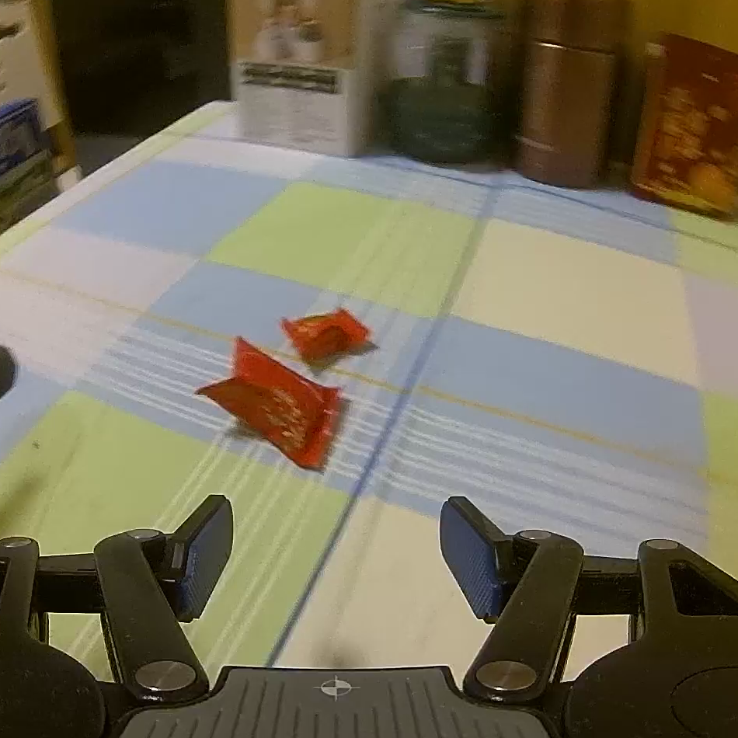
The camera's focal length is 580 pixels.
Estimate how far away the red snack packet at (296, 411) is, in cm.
28.5
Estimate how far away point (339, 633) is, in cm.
21.0
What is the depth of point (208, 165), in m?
0.540
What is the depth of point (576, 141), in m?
0.480
